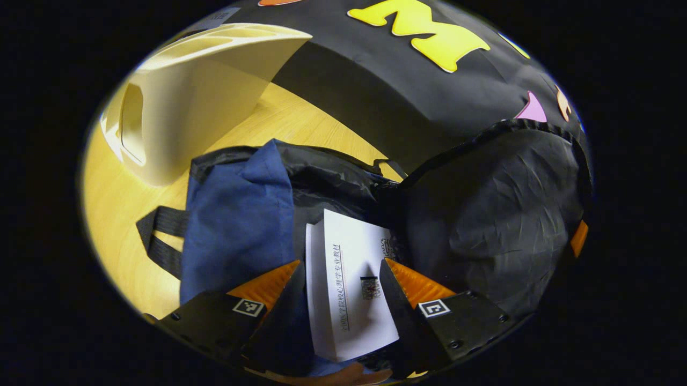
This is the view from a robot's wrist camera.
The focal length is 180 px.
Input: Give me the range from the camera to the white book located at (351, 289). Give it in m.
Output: Looks like 0.13 m.
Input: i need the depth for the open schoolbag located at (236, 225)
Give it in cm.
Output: Close to 12 cm.
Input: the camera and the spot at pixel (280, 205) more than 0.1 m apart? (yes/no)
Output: Yes.
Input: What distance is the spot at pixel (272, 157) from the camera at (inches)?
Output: Looks like 6 in.
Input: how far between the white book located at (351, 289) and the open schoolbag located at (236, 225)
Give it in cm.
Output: About 12 cm apart.
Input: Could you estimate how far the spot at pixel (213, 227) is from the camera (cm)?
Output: That's 11 cm.
